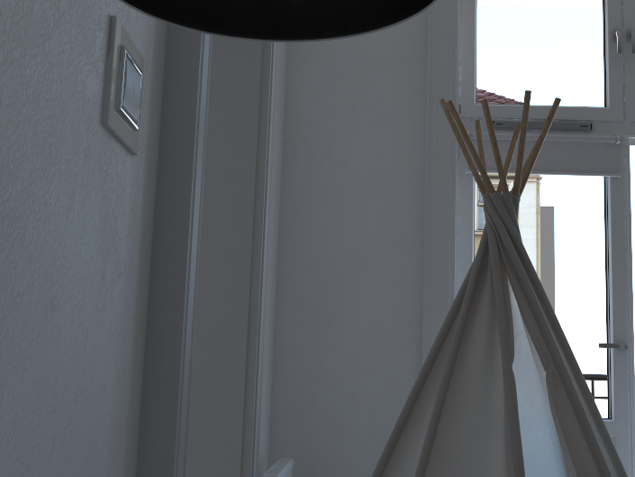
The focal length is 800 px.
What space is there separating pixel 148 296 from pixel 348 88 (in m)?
1.92

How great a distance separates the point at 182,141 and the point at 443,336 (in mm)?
1151

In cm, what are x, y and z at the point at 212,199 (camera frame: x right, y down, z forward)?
(-26, -10, 200)

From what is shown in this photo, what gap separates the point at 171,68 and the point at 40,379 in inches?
22.3

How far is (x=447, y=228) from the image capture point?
9.02 ft

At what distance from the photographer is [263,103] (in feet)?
6.71

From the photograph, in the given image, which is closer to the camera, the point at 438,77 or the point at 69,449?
the point at 69,449

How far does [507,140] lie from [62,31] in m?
2.37

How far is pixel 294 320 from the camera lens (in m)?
2.75

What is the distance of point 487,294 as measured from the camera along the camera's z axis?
2.04 metres

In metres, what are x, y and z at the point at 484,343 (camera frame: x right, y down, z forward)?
(0.42, 0.26, 1.99)

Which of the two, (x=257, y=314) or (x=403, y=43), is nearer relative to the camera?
(x=257, y=314)

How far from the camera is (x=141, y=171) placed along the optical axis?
1061 mm

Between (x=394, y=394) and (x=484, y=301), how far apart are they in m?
0.77

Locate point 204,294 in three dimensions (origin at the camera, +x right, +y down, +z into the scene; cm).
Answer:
(-28, 14, 196)

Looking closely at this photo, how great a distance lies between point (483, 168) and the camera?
2107 mm

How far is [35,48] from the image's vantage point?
0.71 metres

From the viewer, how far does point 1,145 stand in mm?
653

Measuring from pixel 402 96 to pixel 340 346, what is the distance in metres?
0.92

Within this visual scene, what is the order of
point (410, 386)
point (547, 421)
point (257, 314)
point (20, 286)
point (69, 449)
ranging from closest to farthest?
point (20, 286) < point (69, 449) < point (257, 314) < point (547, 421) < point (410, 386)

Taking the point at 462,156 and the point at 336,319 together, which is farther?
the point at 462,156

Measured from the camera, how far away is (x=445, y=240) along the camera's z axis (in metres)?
2.74

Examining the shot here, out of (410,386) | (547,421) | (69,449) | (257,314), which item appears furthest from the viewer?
(410,386)
